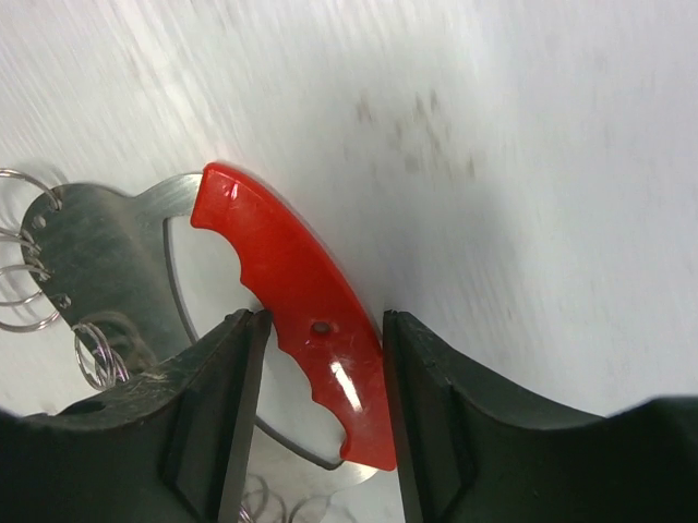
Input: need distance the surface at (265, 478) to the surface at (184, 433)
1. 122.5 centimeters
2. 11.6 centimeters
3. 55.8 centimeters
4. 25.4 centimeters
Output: 2
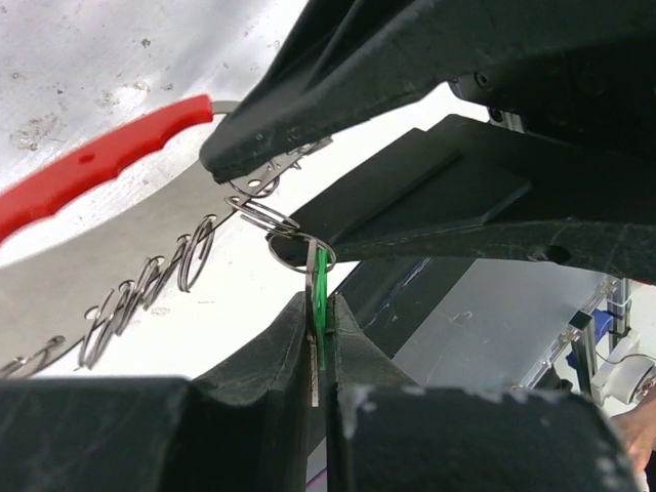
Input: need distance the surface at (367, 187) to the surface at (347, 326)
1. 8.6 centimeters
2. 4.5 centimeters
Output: 2
